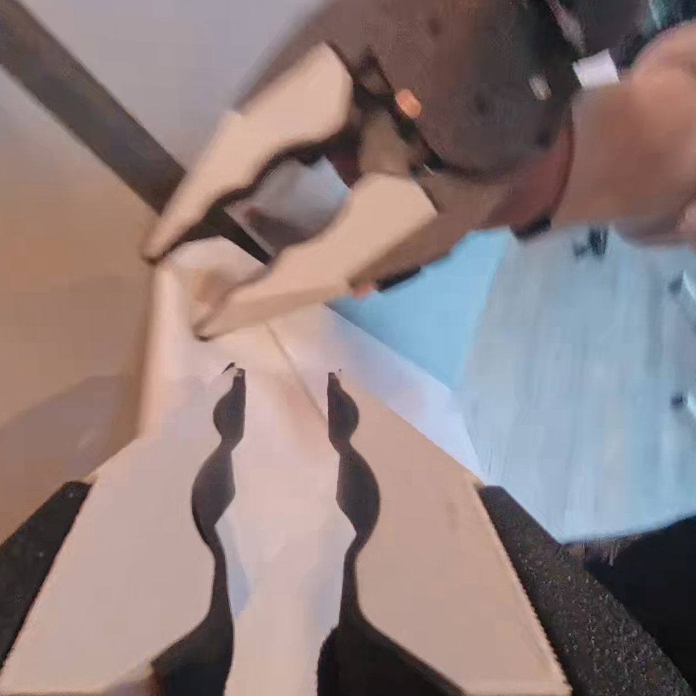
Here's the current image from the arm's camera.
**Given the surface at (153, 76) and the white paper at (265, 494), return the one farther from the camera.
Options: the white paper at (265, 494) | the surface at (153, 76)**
the surface at (153, 76)

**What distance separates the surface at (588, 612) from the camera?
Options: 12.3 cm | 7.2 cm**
7.2 cm

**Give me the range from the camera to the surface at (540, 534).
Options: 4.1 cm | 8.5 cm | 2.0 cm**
8.5 cm

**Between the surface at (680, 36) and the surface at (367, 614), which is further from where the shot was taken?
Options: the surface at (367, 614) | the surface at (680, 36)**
the surface at (680, 36)

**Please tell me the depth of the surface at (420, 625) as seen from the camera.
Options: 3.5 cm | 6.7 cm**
6.7 cm

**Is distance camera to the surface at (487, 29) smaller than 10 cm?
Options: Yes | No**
No

